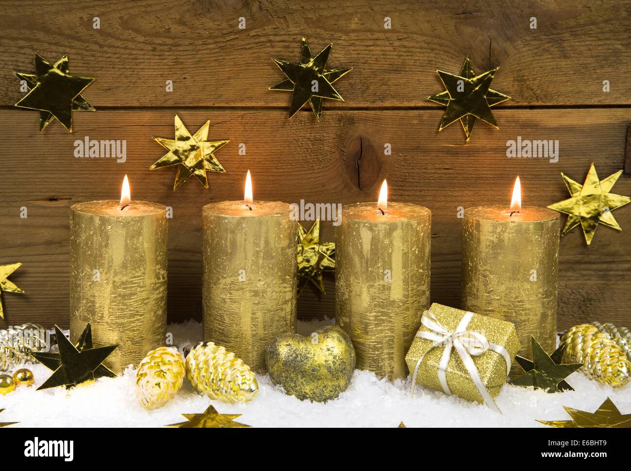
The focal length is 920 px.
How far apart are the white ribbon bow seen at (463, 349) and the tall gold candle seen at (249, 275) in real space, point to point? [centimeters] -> approximately 13.8 centimeters
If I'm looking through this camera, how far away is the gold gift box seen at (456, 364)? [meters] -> approximately 0.547 meters
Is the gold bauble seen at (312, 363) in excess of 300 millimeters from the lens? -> yep
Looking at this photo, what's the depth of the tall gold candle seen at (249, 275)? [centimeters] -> approximately 56.7 centimeters
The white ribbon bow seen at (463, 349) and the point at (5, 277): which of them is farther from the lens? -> the point at (5, 277)
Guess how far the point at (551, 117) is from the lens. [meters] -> approximately 0.641 meters
